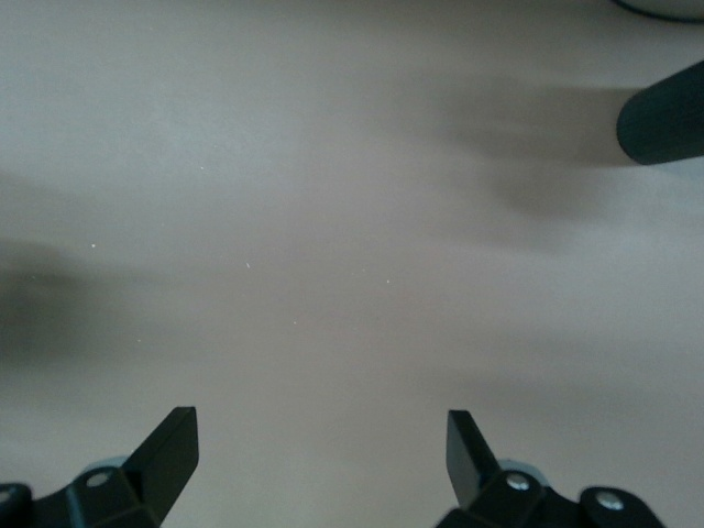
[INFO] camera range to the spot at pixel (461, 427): 13.4 cm
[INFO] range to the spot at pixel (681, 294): 55.3 cm
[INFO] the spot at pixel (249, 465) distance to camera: 62.0 cm
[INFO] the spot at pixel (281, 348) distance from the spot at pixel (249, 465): 18.8 cm
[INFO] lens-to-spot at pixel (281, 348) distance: 59.4 cm
